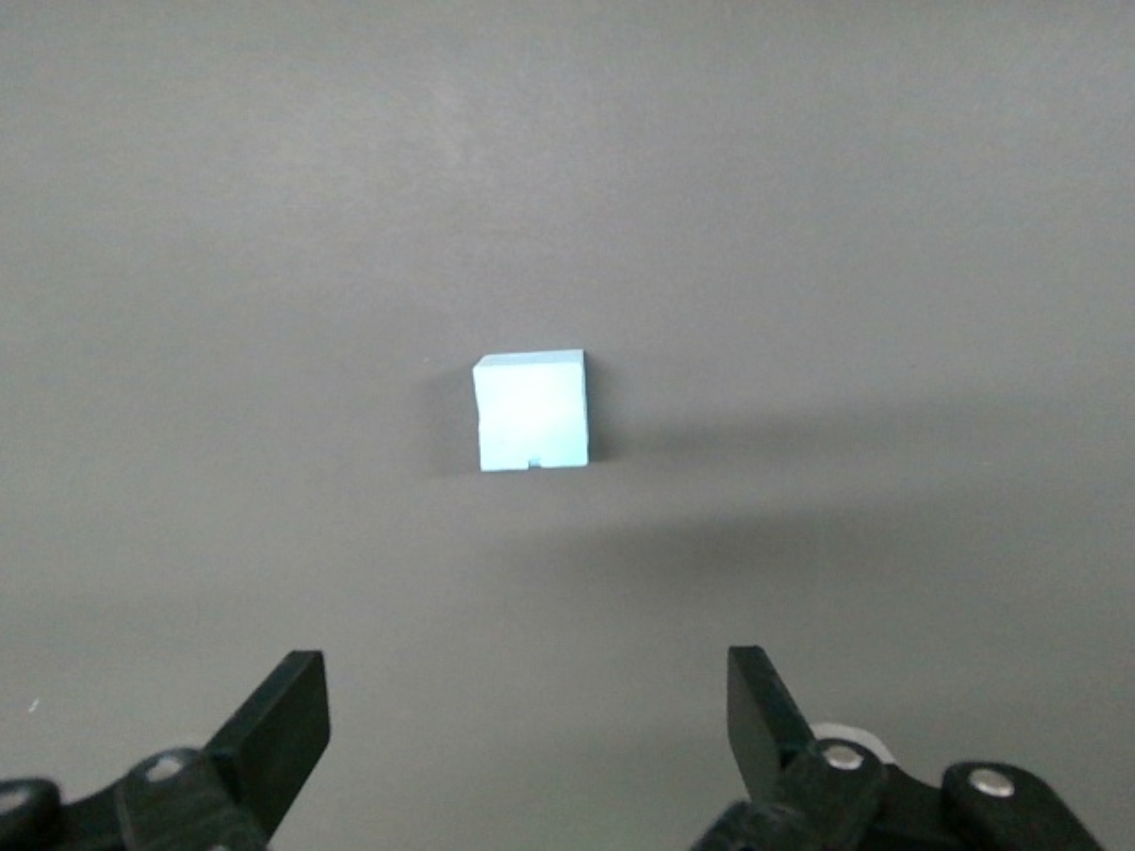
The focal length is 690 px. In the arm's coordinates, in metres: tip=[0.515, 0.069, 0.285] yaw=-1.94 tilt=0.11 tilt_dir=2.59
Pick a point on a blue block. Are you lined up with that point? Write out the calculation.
Blue block: at (529, 390)
Where the gripper would land: (561, 470)
Offset right in the picture ≈ -0.016 m
Offset up in the picture ≈ 0.043 m
Picture right, in the arm's axes = (cos(yaw), sin(yaw)) = (cos(-1.94), sin(-1.94)) = (-0.361, -0.933)
Picture up, in the arm's axes = (-sin(yaw), cos(yaw)) = (0.933, -0.361)
Move = offset right * picture right + offset up * picture up = -0.016 * (-0.361, -0.933) + 0.043 * (0.933, -0.361) = (0.046, -0.001) m
Target = tip + move = (0.515, 0.069) + (0.046, -0.001) = (0.561, 0.068) m
Distance to move = sqrt(0.046^2 + (-0.001)^2) = 0.046 m
Lined up (within 0.02 m)? 0.046 >= 0.02, so no
